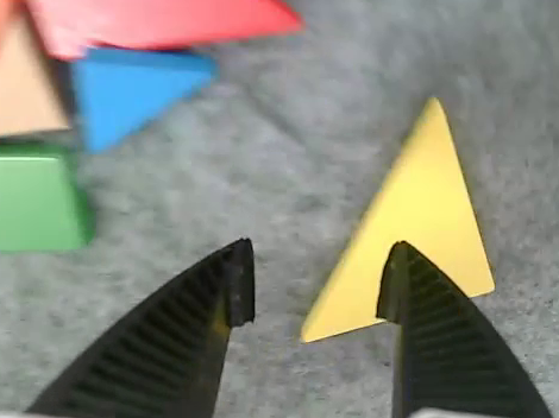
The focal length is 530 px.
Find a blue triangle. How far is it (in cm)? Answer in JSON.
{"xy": [124, 87], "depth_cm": 14.9}
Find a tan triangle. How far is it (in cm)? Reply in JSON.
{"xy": [18, 102], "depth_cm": 15.3}
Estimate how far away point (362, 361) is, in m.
0.211
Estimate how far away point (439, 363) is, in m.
0.090
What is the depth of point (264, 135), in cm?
16.4
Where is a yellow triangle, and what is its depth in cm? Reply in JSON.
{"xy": [422, 206], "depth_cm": 17.1}
